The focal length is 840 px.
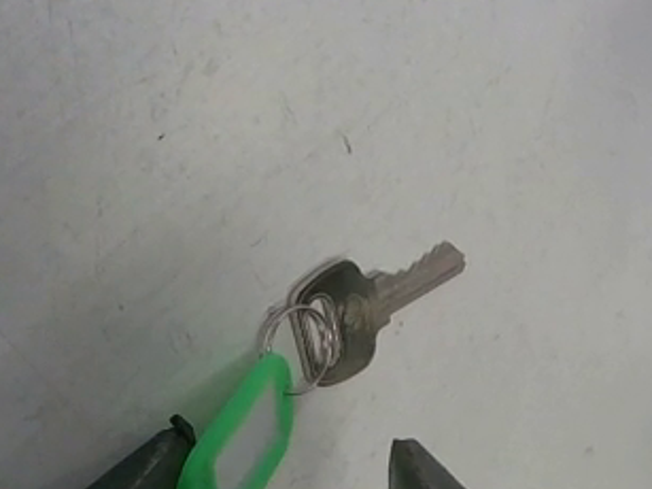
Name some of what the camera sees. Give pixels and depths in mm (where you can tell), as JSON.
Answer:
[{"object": "light-green key tag", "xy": [234, 460], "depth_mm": 147}, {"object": "thin metal ring", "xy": [309, 322]}, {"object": "silver key", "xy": [372, 290], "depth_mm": 181}]

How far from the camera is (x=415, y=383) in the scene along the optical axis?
192mm

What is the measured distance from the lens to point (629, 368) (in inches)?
10.18

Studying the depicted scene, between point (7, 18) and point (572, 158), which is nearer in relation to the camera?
point (7, 18)

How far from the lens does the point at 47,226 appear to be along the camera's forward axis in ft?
0.436

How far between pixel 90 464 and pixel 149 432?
0.012m

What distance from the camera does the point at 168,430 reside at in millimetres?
142

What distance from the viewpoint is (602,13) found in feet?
0.768

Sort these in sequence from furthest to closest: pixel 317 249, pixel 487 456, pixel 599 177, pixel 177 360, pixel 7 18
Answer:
pixel 599 177
pixel 487 456
pixel 317 249
pixel 177 360
pixel 7 18

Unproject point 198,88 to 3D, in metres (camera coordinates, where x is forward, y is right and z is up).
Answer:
(0.151, -0.022, 0.027)

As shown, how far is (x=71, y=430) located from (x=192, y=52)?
68 millimetres

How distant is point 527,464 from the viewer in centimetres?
22.5

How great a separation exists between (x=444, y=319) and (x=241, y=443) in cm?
6.8

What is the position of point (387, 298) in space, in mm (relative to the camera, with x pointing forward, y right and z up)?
(185, 14, -12)

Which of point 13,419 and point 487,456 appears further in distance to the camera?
point 487,456

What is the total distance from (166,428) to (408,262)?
70 mm

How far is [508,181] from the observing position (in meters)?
0.211

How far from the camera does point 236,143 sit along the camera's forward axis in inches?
6.17
